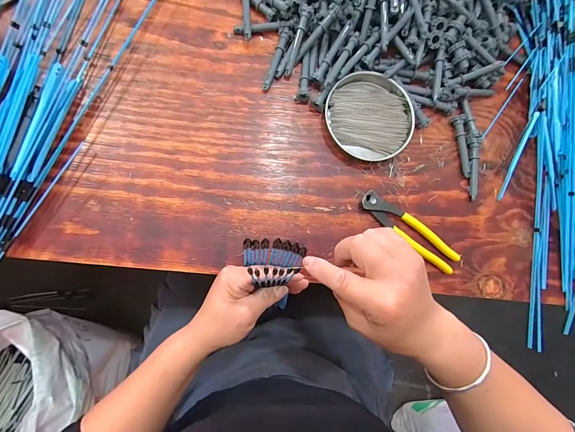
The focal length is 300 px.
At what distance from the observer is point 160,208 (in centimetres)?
39.9

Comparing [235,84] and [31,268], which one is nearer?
[235,84]

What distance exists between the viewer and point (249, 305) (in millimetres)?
298

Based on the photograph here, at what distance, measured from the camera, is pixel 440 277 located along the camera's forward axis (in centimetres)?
44.3

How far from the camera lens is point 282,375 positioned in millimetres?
420

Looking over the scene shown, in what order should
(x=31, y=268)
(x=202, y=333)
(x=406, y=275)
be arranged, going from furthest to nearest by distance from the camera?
(x=31, y=268)
(x=202, y=333)
(x=406, y=275)

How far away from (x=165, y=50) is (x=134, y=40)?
4.3 centimetres

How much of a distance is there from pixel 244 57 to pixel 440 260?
1.355 ft

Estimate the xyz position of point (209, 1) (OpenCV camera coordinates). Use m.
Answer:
(-0.117, -0.323, 0.454)

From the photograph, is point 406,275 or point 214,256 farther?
point 214,256

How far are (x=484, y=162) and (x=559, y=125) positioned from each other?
0.12 meters

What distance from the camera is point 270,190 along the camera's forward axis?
42.6 centimetres

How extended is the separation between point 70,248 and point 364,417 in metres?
0.38

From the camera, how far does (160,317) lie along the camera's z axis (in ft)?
1.78

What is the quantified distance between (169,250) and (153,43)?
296mm

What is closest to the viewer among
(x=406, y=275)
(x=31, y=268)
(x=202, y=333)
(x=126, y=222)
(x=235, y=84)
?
(x=406, y=275)

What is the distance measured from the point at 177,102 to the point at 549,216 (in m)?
0.58

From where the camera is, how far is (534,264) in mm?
464

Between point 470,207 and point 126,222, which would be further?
point 470,207

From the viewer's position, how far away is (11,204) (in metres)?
0.36

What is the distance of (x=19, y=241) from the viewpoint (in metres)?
0.36

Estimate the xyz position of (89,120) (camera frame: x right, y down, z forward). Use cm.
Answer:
(-26.4, -12.7, 40.1)

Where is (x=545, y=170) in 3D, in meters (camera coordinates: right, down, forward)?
(0.399, -0.071, 0.466)
